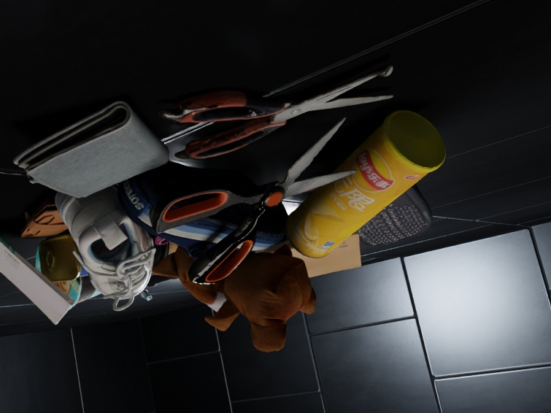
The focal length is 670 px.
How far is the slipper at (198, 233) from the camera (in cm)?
74.2
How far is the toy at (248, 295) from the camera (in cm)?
83.5
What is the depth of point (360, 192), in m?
0.706
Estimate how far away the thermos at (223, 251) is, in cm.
103.2
